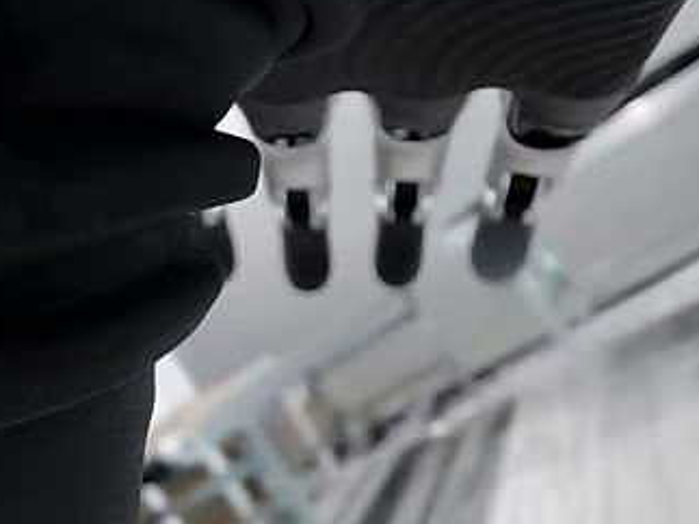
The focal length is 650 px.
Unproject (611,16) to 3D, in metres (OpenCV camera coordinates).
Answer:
(0.032, -0.029, 0.086)

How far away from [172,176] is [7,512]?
0.134 feet

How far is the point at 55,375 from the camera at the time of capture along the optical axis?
0.190 ft

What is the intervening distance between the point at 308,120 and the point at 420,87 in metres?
0.024

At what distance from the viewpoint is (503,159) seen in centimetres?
14.2

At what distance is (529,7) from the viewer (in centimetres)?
8.3

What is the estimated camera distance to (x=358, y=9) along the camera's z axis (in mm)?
70

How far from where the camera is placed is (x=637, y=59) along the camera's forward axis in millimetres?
99

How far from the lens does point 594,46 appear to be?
92mm

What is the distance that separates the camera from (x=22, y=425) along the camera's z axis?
6.3 cm

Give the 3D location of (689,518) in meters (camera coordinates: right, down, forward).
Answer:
(0.607, 0.460, 1.157)

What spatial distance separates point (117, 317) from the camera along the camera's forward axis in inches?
2.47

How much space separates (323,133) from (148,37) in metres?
0.074

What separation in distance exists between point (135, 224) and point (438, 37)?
48 millimetres

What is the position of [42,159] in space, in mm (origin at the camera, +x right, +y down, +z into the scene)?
(-24, -8, 51)

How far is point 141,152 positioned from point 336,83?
0.153 feet

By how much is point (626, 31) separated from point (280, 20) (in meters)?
0.050

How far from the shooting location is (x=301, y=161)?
13.4 centimetres
